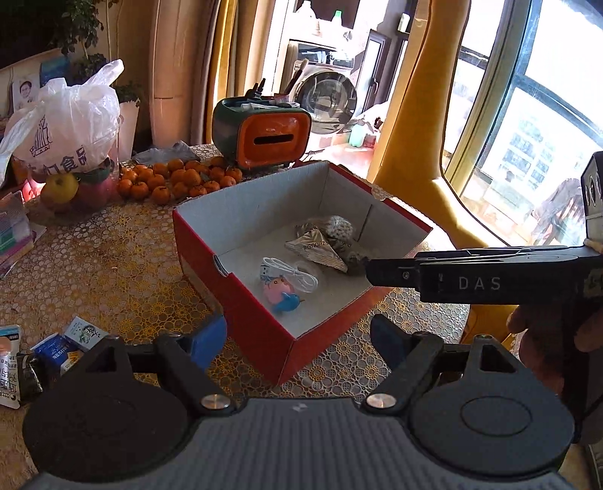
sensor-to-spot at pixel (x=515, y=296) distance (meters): 0.097
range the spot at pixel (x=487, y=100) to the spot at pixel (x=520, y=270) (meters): 0.986
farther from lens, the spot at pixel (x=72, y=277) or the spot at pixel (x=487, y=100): spot at pixel (x=487, y=100)
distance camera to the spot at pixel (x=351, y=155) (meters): 2.307
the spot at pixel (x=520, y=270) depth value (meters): 0.094
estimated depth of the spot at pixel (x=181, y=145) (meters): 0.642
